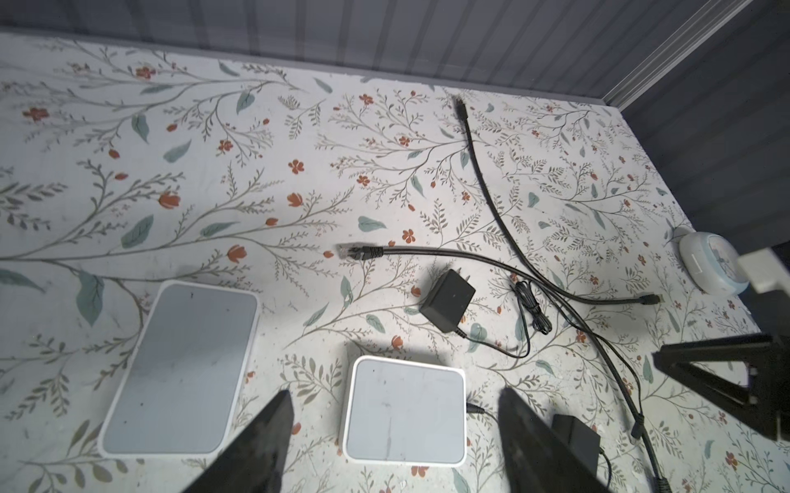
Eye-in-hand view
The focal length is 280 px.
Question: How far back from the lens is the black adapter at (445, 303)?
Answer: 26.9cm

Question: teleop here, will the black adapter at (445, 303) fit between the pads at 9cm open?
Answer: yes

